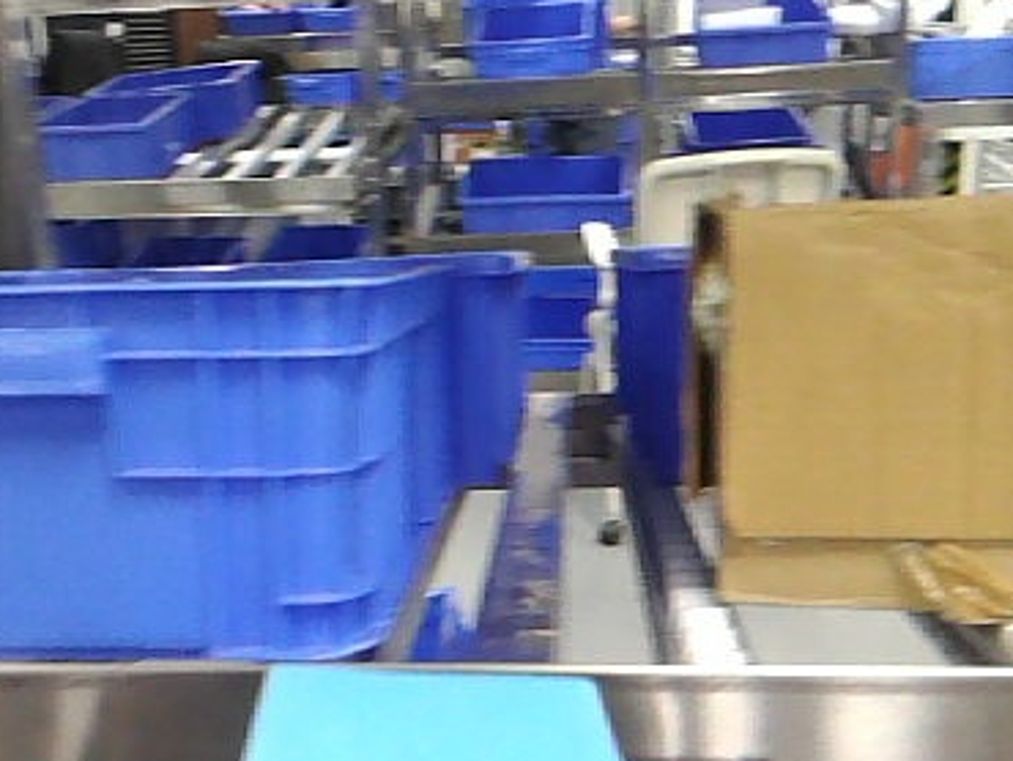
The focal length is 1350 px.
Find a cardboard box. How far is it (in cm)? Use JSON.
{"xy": [992, 379], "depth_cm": 62.2}
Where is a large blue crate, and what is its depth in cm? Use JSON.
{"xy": [61, 469], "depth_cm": 56.2}
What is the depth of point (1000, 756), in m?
0.498
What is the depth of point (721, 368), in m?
0.659
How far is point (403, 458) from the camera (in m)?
0.658
